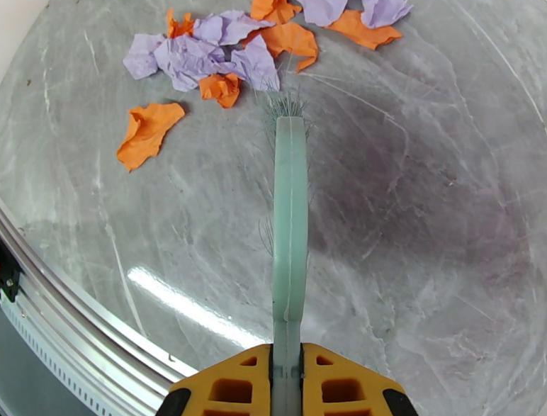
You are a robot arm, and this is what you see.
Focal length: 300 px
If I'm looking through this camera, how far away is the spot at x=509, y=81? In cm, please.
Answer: ~22.7 centimetres
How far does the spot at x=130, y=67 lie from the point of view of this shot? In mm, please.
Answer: ~283 millimetres
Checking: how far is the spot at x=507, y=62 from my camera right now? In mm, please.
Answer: ~228 millimetres
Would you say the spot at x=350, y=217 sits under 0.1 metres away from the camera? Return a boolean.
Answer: False
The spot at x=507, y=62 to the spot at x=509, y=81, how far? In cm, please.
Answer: ~3.0 centimetres
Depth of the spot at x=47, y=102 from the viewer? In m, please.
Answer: ~0.311 metres
